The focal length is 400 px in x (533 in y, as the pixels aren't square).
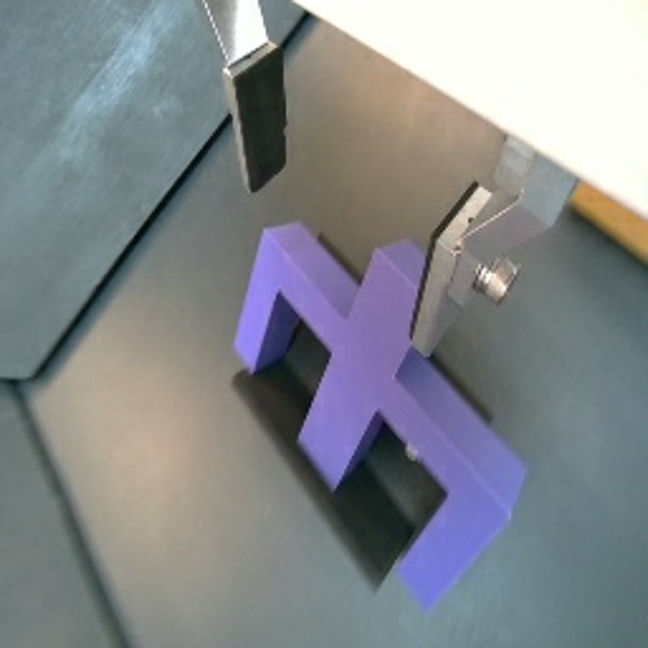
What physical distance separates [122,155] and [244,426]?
0.188 metres

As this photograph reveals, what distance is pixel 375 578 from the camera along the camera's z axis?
0.197 meters

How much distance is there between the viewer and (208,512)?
265 mm

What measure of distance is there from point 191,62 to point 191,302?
14.4 cm

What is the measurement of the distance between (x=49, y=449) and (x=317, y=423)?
0.232 m

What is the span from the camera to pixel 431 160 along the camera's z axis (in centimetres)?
28.1

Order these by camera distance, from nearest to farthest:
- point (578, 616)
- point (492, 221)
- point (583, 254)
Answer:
point (492, 221) → point (578, 616) → point (583, 254)

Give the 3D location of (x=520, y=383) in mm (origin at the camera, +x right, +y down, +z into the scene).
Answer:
(121, 27, 234)

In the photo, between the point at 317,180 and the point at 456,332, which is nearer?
the point at 456,332

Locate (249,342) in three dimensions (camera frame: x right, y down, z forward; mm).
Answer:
(-41, 9, 242)

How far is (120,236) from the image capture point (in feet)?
1.044

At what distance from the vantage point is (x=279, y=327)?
9.57 inches

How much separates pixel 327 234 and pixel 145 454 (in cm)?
17.9

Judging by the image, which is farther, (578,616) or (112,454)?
(112,454)

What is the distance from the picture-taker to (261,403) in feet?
0.769

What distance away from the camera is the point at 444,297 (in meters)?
0.118

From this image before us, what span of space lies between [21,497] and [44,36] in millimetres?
250

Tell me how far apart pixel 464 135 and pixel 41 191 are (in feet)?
1.036

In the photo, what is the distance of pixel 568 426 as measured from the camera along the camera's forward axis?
0.223 metres

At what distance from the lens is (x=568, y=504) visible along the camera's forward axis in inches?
8.45

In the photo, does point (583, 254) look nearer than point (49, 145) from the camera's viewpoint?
Yes

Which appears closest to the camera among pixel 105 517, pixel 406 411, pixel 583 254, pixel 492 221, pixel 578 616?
pixel 492 221

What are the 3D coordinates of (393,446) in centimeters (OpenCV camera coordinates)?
(4.6, 5.6, 23.8)
